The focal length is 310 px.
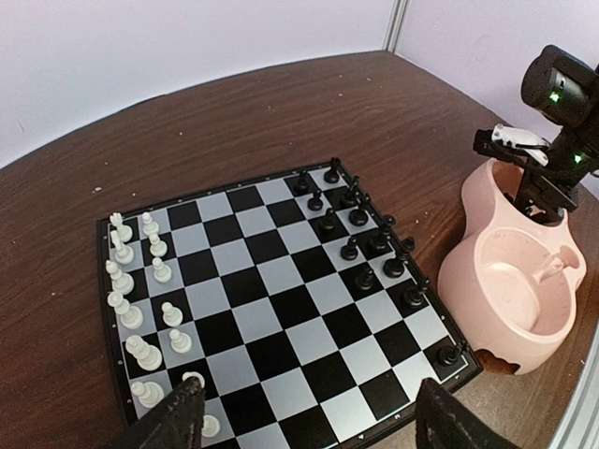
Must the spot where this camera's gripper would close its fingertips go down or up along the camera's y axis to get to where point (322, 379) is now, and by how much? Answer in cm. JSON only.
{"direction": "down", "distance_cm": 5.4}

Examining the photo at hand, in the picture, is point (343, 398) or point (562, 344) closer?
point (343, 398)

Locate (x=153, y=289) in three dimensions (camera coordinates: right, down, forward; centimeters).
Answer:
(-13.0, 4.7, 24.0)

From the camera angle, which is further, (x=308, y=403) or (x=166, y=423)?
(x=308, y=403)

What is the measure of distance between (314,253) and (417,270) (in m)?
0.099

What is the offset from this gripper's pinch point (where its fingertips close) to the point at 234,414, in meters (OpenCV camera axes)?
(-0.053, 0.074, 0.098)

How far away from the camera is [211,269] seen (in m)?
0.259

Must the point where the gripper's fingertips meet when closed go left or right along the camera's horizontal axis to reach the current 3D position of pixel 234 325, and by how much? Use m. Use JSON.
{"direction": "left", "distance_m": 0.058}

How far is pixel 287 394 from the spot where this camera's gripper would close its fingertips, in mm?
129

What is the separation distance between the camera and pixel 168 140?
0.387 m

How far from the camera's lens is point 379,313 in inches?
9.95

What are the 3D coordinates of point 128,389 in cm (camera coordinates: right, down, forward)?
(-13.2, 11.5, 18.6)

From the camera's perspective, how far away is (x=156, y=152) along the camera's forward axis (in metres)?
0.372

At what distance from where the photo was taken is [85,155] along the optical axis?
1.169ft

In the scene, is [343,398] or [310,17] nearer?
[343,398]

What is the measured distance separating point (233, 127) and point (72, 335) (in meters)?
0.330

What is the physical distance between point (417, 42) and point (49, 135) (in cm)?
86.9

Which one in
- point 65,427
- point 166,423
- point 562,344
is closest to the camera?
point 166,423

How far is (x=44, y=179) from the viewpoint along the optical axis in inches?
12.66

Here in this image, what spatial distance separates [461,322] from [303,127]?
0.327 metres

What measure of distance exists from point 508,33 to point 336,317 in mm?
716

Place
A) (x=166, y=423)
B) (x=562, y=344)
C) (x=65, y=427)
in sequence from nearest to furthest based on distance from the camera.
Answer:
1. (x=166, y=423)
2. (x=65, y=427)
3. (x=562, y=344)

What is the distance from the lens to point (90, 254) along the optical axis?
0.877 ft

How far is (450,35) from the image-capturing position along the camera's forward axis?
626mm

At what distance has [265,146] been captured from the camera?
39.7 centimetres

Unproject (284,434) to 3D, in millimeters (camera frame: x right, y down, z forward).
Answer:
(-16, 139, 187)

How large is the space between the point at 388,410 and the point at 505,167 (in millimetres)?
356
